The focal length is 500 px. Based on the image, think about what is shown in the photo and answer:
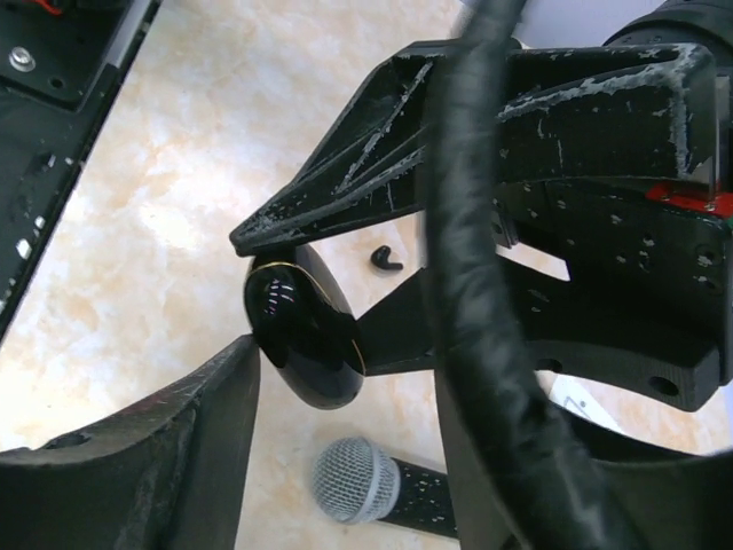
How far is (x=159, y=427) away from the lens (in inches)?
3.11

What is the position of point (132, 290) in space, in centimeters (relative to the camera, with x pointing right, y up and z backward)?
(-14.4, -1.0, -30.3)

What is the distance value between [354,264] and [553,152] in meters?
0.289

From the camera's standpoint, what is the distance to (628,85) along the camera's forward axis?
0.291 feet

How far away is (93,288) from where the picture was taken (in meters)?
0.292

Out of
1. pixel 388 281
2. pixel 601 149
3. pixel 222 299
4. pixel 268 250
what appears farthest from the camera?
pixel 388 281

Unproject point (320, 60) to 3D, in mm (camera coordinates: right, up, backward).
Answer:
(-41, 191, -440)

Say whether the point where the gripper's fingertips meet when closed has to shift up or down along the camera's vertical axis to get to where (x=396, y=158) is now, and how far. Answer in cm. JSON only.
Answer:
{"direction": "up", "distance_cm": 5.4}

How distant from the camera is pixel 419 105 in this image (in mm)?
144

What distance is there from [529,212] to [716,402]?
57.8 centimetres

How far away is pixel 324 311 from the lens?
144 millimetres

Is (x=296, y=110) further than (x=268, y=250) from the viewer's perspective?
Yes

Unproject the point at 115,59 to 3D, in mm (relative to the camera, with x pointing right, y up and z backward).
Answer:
(-177, 152, -344)

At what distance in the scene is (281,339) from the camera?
13.7 cm

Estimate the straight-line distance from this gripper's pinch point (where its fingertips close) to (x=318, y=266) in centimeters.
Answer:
2.7

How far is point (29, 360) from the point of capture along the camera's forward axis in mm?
264

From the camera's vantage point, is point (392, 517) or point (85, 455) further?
point (392, 517)

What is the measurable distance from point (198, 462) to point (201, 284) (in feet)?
0.829

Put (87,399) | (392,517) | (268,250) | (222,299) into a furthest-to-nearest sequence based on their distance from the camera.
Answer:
(222,299) → (392,517) → (87,399) → (268,250)

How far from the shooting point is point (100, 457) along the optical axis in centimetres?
6.1

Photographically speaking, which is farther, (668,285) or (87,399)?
(87,399)

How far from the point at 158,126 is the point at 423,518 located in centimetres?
31.7

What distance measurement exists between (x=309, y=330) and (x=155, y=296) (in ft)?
0.674

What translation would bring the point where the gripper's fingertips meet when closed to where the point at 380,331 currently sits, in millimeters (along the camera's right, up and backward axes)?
(11, 1, -30)

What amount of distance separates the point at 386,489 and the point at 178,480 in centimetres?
23.8

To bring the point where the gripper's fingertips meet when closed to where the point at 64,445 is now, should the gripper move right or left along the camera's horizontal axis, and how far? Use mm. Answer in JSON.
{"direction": "left", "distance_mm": 38}

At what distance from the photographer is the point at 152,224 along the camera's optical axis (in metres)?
0.321
